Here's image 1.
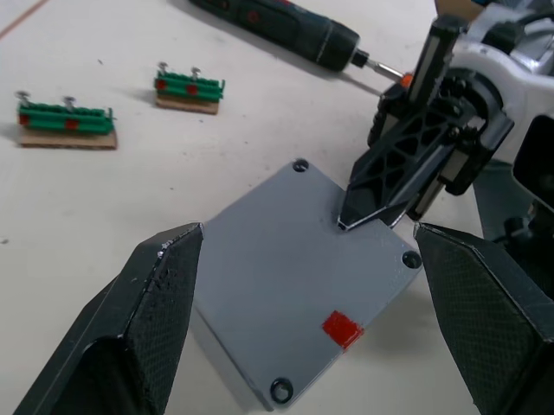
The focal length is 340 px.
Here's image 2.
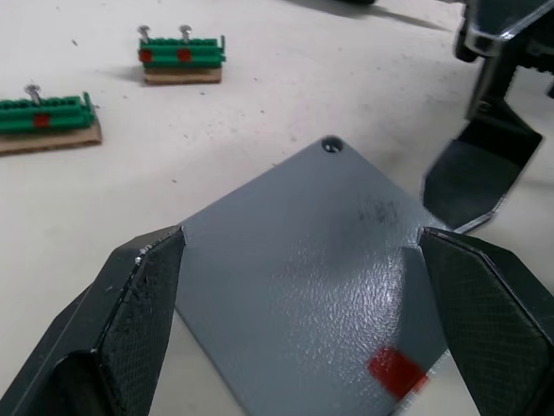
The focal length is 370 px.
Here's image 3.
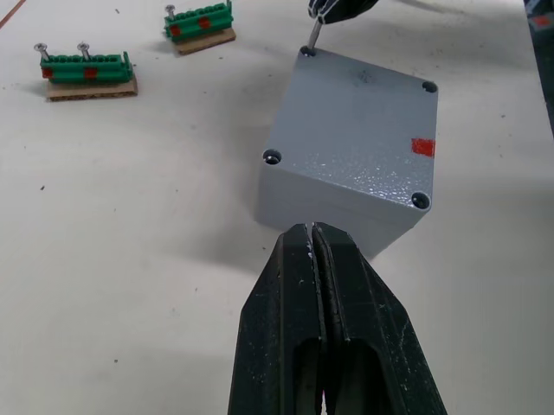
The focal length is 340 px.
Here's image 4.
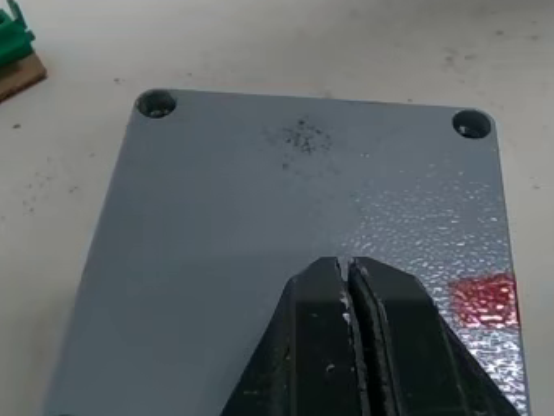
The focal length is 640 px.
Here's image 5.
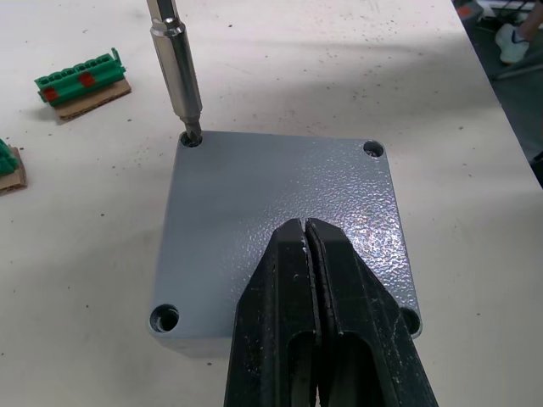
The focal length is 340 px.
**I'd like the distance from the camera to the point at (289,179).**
About 11.0 cm

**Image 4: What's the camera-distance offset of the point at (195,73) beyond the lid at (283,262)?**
About 10.0 cm

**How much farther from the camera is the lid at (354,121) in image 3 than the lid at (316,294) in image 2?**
4.9 cm

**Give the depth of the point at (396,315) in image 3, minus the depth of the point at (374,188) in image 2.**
-5.5 cm

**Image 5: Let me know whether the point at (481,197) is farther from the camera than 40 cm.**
Nope

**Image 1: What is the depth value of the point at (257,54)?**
About 30.3 cm

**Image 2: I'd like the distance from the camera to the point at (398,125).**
About 21.5 cm

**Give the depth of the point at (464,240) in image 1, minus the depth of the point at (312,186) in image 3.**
-5.7 cm

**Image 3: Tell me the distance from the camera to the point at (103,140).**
About 19.0 cm

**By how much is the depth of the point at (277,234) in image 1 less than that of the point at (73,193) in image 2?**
2.7 cm

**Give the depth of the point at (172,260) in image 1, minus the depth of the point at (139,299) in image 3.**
-7.6 cm

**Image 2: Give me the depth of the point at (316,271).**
About 10.2 cm

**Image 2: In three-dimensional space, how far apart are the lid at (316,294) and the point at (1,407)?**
About 6.8 cm

